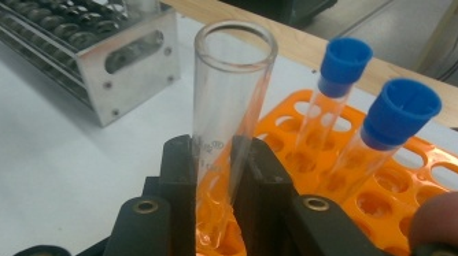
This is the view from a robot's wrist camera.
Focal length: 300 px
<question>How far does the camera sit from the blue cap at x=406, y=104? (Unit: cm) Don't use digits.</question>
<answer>nine centimetres</answer>
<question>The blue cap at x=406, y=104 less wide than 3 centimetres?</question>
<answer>yep</answer>
